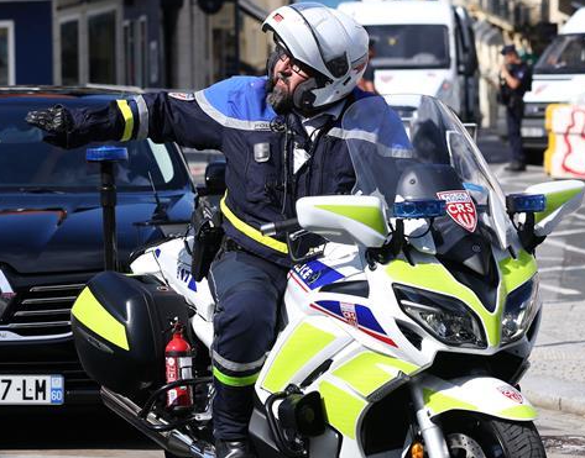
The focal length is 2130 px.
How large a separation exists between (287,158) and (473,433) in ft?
3.85

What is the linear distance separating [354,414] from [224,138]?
111 centimetres

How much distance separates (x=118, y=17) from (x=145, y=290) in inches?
1350

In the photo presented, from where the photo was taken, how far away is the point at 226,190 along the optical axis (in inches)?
277

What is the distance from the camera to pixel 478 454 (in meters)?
6.09

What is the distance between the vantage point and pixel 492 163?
3291 cm

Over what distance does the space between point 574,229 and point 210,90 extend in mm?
14145

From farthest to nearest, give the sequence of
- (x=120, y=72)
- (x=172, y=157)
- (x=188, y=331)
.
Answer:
1. (x=120, y=72)
2. (x=172, y=157)
3. (x=188, y=331)

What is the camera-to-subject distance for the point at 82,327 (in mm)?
7589

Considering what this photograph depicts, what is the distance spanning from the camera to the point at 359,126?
6515mm

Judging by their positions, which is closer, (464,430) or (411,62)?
(464,430)

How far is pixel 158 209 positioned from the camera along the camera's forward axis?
9745 mm

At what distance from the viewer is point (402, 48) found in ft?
108

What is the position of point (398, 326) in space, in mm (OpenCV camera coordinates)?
(302, 278, 6078)

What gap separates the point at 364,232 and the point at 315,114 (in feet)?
2.51

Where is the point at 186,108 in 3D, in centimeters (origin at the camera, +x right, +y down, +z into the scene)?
(-35, -40, 706)

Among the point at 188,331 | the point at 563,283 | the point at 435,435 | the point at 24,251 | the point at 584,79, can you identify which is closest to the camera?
the point at 435,435

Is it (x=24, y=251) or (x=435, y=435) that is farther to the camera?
(x=24, y=251)

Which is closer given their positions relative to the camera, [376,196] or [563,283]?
[376,196]

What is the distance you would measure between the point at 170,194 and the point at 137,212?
1.45ft

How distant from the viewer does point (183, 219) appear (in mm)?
9664

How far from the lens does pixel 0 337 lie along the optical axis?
8.74 metres

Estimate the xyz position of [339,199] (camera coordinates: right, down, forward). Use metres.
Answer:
(0.13, -0.09, 6.10)
